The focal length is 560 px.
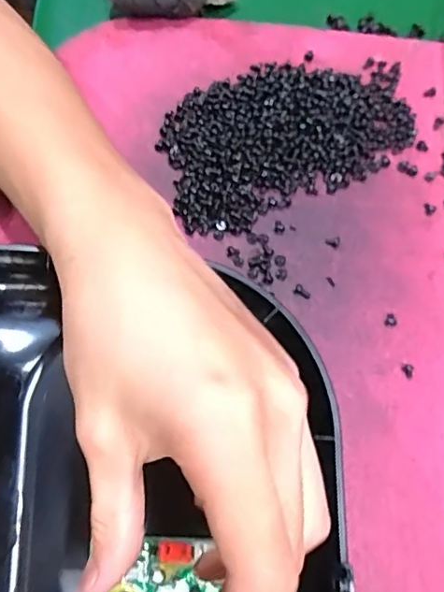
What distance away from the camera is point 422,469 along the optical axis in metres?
0.28

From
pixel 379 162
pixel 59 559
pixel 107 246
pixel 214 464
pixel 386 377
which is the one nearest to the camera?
pixel 214 464

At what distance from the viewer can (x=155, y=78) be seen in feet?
1.00

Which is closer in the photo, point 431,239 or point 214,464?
point 214,464

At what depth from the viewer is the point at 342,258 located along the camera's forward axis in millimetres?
298

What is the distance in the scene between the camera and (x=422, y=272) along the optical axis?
12.01 inches

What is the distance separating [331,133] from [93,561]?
23.5cm

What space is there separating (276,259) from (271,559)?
0.17 meters

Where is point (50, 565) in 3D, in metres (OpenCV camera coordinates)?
(-0.080, 0.124, 0.242)

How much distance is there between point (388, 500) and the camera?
0.27m

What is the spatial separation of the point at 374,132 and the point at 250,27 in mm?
89

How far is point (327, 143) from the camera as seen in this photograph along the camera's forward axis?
1.005 ft

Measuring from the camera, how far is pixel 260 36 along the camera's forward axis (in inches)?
12.86

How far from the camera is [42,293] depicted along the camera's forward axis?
24.4cm

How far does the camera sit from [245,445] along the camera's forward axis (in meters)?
0.14

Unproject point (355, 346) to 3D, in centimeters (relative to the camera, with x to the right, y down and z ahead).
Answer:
(6.1, 2.5, 28.5)

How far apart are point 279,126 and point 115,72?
0.301 ft

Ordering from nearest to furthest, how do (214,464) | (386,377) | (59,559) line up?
1. (214,464)
2. (59,559)
3. (386,377)

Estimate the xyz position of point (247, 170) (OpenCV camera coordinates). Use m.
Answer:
(0.010, -0.062, 0.292)

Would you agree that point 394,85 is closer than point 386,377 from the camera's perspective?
No

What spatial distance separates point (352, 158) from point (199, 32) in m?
0.11
